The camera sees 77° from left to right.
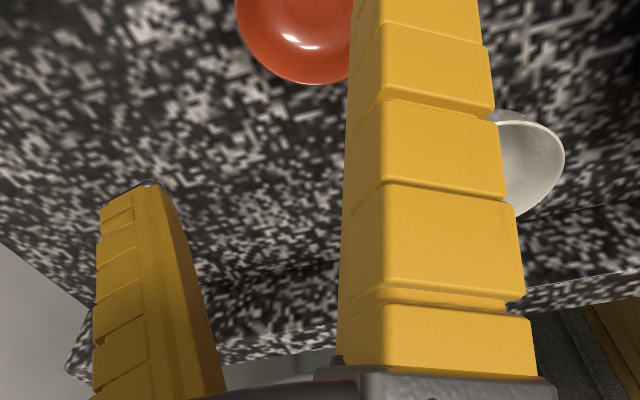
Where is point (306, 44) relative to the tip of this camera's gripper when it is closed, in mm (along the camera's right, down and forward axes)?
(-8, -62, 66)

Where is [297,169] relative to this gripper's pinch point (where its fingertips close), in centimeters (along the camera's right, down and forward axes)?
(-1.6, -0.3, 13.6)

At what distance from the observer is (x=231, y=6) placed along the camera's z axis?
20.2 centimetres

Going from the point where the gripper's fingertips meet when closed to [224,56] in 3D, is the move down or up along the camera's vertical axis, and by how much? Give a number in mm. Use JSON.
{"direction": "up", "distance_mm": 60}

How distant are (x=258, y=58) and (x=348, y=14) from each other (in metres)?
0.051

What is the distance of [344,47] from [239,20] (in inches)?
2.18

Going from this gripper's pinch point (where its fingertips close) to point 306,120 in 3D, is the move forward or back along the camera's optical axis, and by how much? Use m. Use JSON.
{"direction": "forward", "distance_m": 0.109}

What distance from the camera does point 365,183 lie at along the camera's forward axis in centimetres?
5.3

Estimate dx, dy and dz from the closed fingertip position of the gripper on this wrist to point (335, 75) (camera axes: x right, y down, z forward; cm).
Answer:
(0.7, -4.4, 5.9)

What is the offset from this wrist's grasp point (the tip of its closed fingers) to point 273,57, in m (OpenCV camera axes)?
(-0.023, -0.052, 0.056)

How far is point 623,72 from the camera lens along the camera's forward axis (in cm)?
23.4

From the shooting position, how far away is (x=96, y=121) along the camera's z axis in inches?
9.66

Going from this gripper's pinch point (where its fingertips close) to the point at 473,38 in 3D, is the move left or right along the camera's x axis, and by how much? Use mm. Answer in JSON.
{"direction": "right", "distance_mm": 23}

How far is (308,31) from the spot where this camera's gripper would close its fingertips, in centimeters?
9.3

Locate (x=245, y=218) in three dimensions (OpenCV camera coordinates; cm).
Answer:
(-5.7, 1.4, 30.9)

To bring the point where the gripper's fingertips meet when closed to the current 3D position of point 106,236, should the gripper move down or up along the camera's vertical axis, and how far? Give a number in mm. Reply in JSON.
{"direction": "down", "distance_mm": 30}

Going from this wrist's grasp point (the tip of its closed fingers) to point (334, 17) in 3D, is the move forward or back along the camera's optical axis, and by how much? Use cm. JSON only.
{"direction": "forward", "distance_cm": 6.0}

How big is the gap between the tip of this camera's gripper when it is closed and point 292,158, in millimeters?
131

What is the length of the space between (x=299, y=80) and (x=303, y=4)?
36 millimetres

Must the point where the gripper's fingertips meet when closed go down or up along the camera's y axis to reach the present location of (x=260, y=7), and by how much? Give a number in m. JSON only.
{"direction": "up", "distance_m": 0.074}
